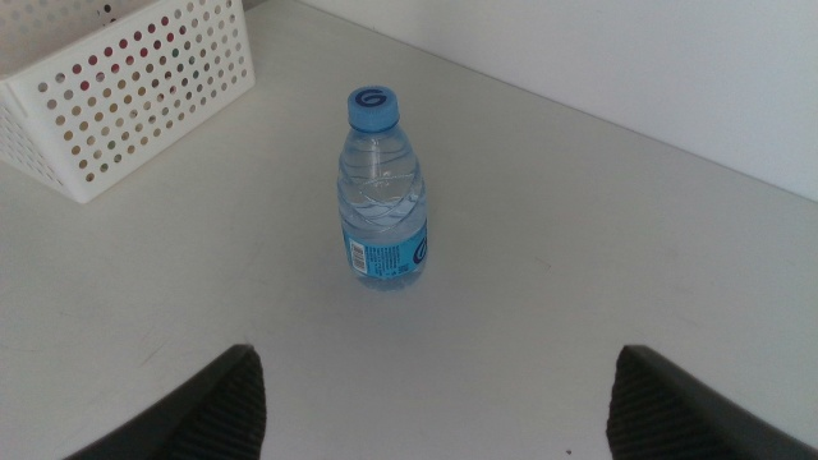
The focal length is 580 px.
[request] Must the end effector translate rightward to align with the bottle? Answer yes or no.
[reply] No.
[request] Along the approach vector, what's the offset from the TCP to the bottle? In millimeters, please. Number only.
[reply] 264
